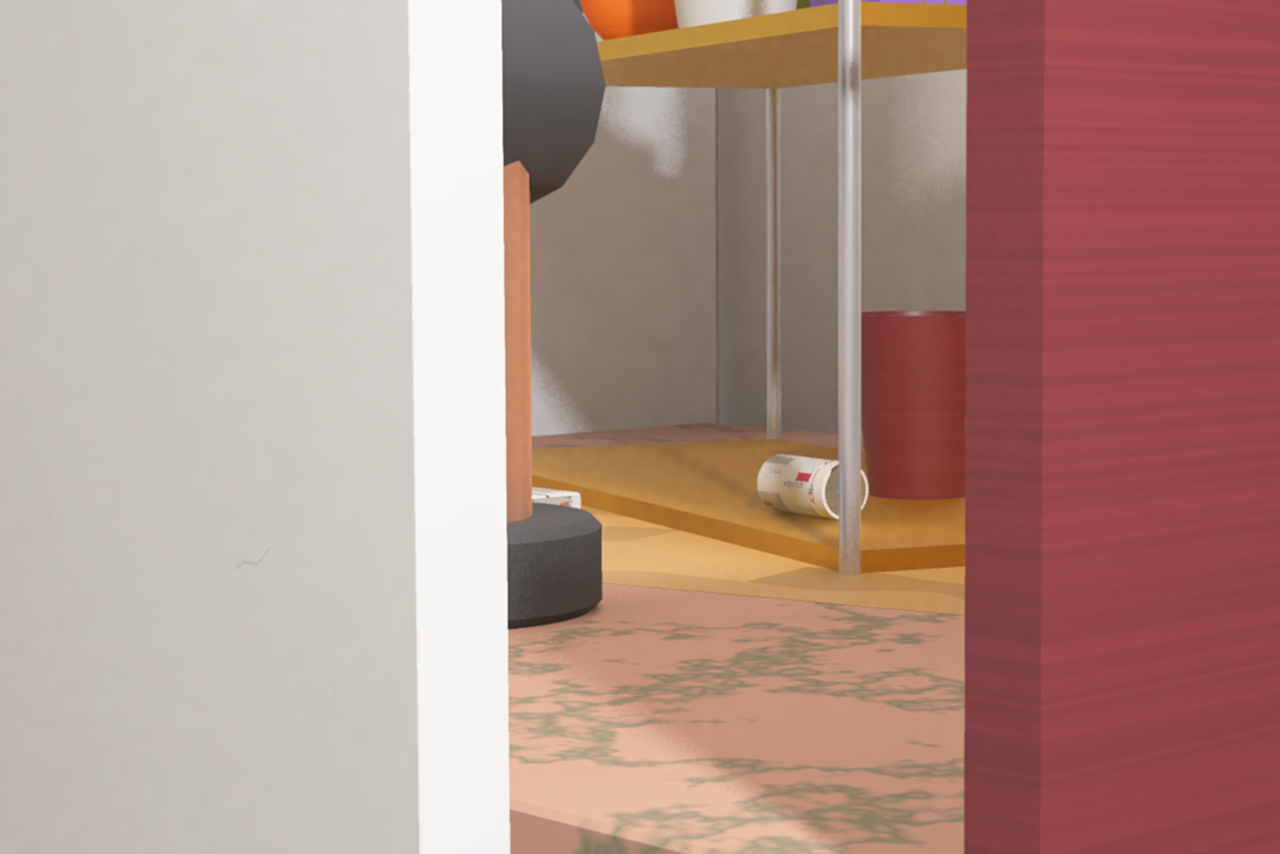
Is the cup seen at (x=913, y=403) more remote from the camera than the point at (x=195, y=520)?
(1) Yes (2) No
1
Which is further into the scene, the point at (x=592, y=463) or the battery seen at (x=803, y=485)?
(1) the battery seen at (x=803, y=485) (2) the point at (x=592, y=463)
2
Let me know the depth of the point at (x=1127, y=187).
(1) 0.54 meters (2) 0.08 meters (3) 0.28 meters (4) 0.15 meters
1
